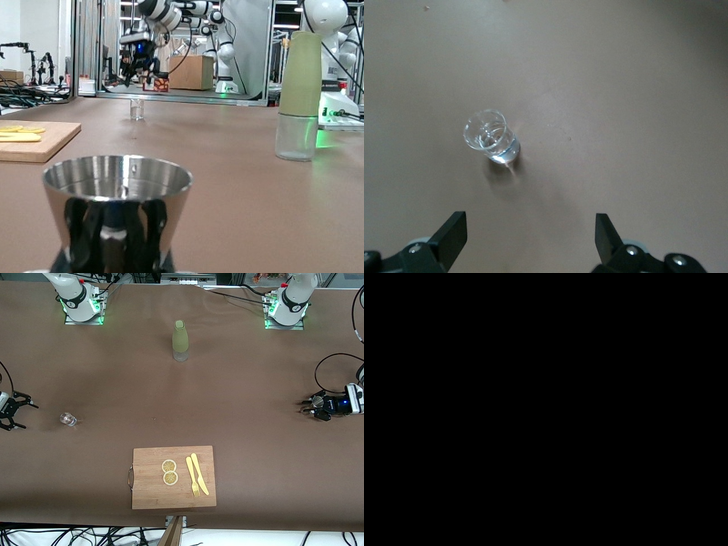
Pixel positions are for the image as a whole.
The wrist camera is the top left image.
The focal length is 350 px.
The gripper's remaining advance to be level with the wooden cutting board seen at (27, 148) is 16.1 inches.
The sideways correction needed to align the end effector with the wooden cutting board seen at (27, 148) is 6.8 inches left.
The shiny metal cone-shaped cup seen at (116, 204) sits 3.1 inches from the gripper's fingertips.
